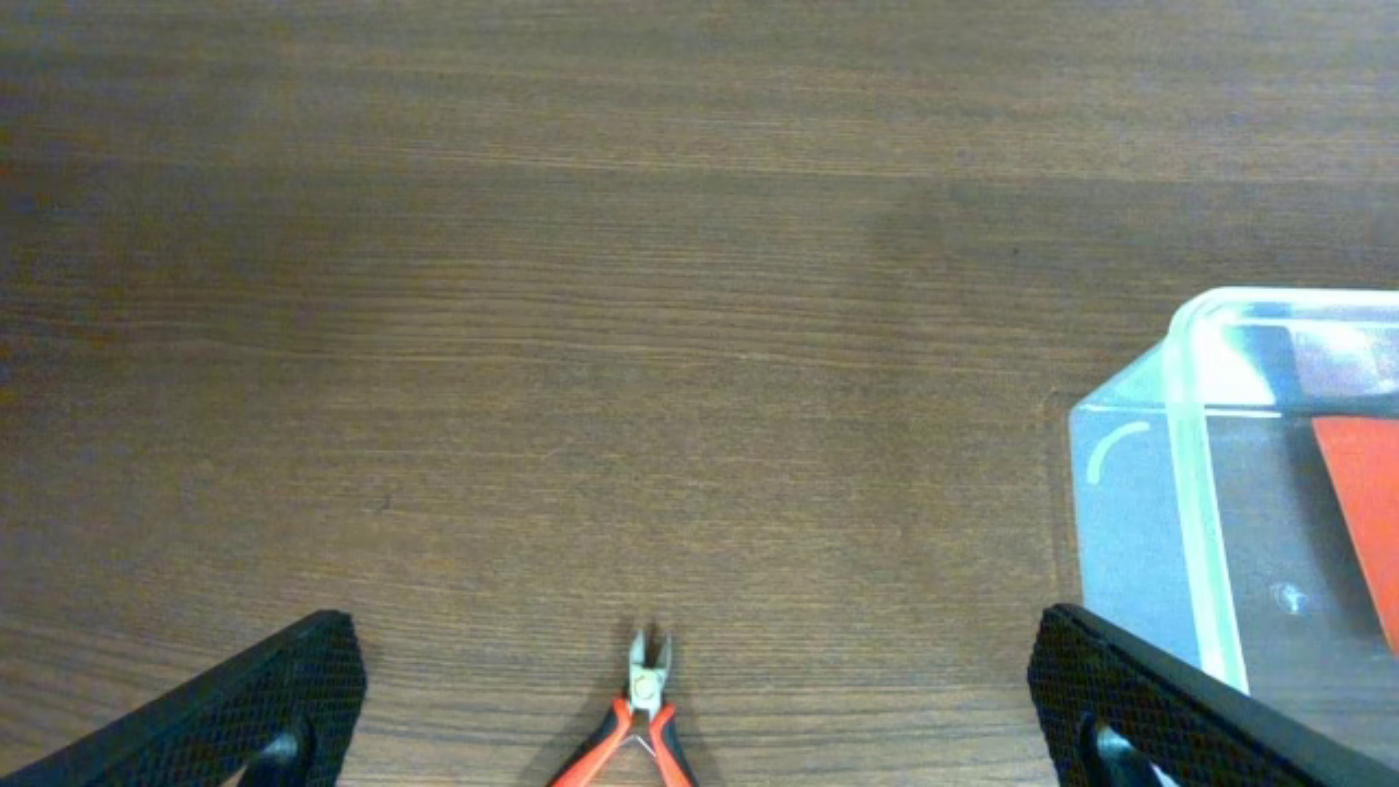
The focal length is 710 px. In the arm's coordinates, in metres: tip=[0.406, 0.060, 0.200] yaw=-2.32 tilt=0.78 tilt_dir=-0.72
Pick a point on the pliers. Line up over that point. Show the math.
Pliers: pixel (615, 733)
Spot straight below the gripper: (711, 638)
Error right in the picture ~ -0.037 m
Error up in the picture ~ -0.036 m
Picture right, in the arm's axes = (cos(yaw), sin(yaw)) = (cos(-2.32), sin(-2.32)) = (-0.681, -0.732)
Picture up, in the arm's axes = (-sin(yaw), cos(yaw)) = (0.732, -0.681)
Move = error right * picture right + error up * picture up = -0.037 * (-0.681, -0.732) + (-0.036) * (0.732, -0.681) = (-0.001, 0.052) m
Goal = tip + move = (0.406, 0.060) + (-0.001, 0.052) = (0.405, 0.112) m
Distance to move = sqrt((-0.001)**2 + 0.052**2) = 0.052 m
Lined up before the move (within 0.02 m)? 0.052 >= 0.02, so no
